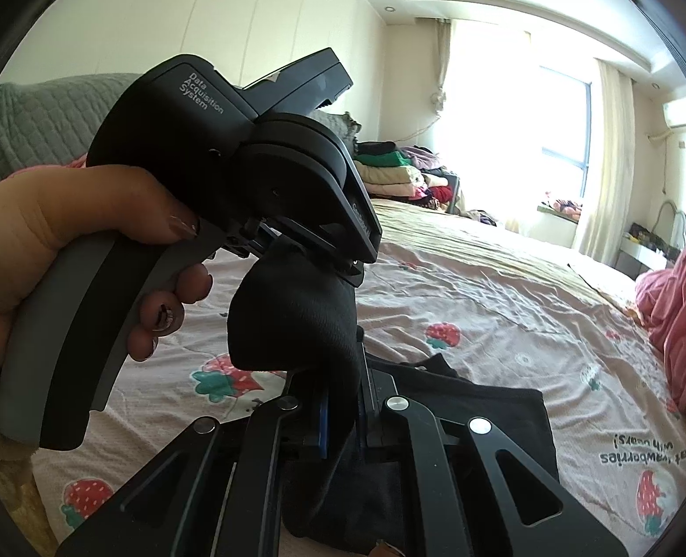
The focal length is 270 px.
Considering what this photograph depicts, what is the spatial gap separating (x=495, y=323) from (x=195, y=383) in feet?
1.573

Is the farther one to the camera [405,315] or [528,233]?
[528,233]

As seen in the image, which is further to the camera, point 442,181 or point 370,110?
point 370,110

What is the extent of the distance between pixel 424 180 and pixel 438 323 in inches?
70.32

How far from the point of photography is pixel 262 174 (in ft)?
0.220

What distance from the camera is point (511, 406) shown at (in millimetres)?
238

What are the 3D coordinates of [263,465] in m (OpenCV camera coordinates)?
(-0.018, 0.043, 0.049)

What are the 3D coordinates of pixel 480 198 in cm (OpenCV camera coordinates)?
(139.3, -81.6, 238.9)

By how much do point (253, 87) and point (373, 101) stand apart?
2.962 metres

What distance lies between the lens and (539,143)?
1933mm

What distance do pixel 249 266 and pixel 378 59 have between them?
293.3 centimetres

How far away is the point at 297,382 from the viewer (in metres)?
0.090

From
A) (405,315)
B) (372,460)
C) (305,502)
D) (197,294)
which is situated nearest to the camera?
(372,460)

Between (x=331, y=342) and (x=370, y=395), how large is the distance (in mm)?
22

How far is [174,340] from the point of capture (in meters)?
0.309

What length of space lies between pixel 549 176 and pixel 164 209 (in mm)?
3213

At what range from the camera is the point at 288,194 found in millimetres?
76

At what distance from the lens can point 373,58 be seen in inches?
83.40

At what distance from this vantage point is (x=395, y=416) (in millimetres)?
70

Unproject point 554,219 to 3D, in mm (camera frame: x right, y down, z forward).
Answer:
(2115, -604, 2041)

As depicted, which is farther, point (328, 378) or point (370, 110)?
point (370, 110)

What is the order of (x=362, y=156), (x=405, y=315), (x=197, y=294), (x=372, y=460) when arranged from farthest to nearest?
(x=362, y=156) > (x=405, y=315) > (x=197, y=294) > (x=372, y=460)

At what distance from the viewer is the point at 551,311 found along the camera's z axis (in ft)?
1.563
